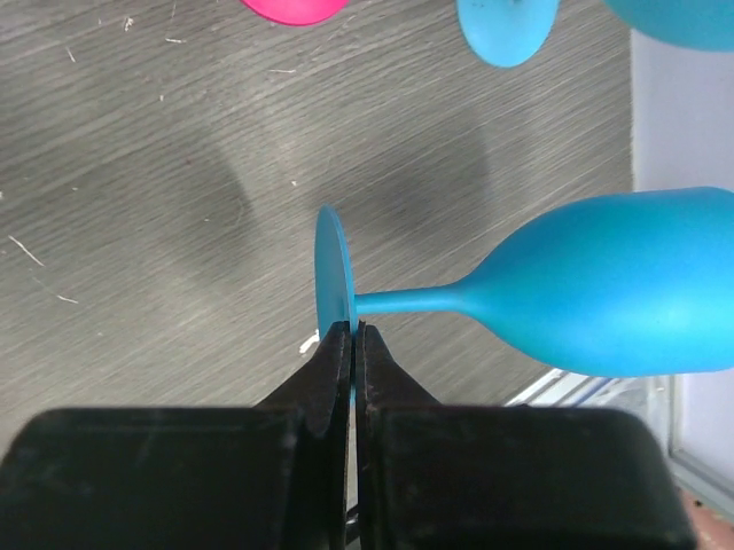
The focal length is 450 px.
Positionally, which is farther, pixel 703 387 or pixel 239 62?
pixel 703 387

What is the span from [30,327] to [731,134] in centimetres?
46.1

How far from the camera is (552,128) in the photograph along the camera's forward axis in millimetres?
299

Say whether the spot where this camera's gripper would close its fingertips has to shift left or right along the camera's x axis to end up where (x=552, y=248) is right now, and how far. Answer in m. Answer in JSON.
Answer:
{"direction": "right", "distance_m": 0.064}

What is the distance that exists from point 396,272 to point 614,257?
6.12 inches

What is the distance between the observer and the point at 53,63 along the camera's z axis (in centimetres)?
17.3

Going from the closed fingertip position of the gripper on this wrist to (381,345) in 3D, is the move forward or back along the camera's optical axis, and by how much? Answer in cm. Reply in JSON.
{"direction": "back", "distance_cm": 2.9}

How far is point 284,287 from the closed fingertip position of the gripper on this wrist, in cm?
10.9

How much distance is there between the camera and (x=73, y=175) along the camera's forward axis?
7.43 inches

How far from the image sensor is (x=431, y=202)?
0.904 feet

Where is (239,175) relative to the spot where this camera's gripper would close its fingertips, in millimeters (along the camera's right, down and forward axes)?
(-57, -69, 70)

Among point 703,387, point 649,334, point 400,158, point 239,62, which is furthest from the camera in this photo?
point 703,387

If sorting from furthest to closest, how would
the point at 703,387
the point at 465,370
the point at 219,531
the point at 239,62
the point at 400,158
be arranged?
1. the point at 703,387
2. the point at 465,370
3. the point at 400,158
4. the point at 239,62
5. the point at 219,531

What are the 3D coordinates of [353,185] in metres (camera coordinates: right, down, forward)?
(-0.004, -0.052, 0.248)

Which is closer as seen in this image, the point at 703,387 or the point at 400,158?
the point at 400,158

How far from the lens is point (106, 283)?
0.208 meters

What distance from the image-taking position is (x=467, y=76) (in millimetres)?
257

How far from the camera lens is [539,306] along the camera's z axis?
143mm

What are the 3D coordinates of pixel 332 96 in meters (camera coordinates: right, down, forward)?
(-0.015, -0.093, 0.227)

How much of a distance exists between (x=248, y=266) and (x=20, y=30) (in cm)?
13.0

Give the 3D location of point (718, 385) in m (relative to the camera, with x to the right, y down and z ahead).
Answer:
(0.372, 0.110, 0.463)

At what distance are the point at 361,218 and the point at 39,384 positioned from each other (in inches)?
7.10

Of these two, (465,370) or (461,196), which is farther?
(465,370)

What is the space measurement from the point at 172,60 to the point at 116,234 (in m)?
0.080

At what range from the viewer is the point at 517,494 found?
3.1cm

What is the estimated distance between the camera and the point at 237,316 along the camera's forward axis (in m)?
0.244

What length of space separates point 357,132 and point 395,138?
0.024 metres
